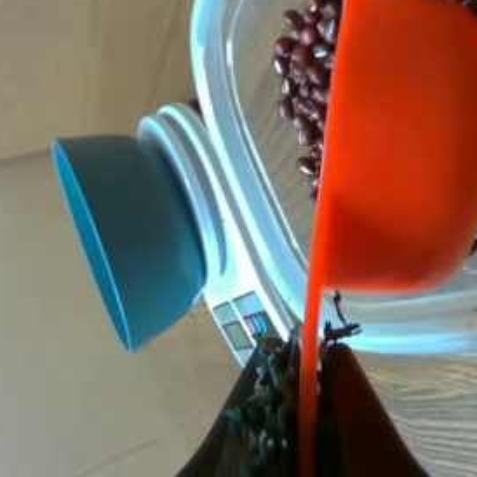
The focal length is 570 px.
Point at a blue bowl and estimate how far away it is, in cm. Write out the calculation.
Pixel: (124, 194)
Endpoints: (104, 137), (170, 324)
Size in pixels = √((170 - 104)² + (324 - 137)²) = 198 px
True size ≈ 13.7 cm
Distance from the camera = focal length · true size / size in pixels = 570 · 13.7 / 198 = 39.4 cm
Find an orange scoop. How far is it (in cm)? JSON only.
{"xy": [411, 138], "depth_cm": 9.6}
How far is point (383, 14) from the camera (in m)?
0.100
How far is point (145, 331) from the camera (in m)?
0.375
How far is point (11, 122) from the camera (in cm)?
90.2
